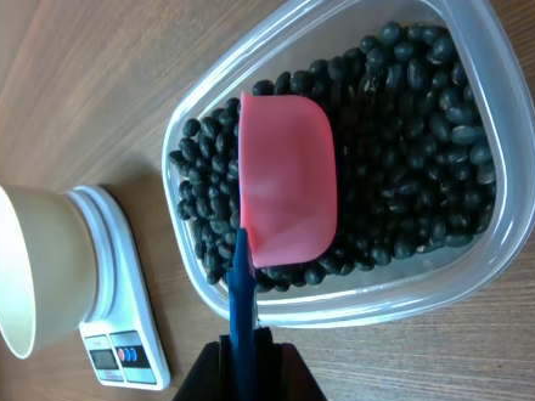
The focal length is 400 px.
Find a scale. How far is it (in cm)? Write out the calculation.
Pixel: (118, 332)
Endpoints: (79, 186), (134, 388)
Size in the image = √((134 - 79)² + (388 - 186)²) = 209 px
Actual size ≈ 21.4 cm
Depth = focal length × actual size / size in the image = 400 × 21.4 / 209 = 41.0 cm
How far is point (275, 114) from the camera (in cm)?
14.2
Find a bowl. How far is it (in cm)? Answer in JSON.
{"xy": [310, 29], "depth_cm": 14.7}
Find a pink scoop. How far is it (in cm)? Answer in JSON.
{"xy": [286, 139], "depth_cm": 13.9}
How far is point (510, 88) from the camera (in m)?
0.102
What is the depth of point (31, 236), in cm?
31.6
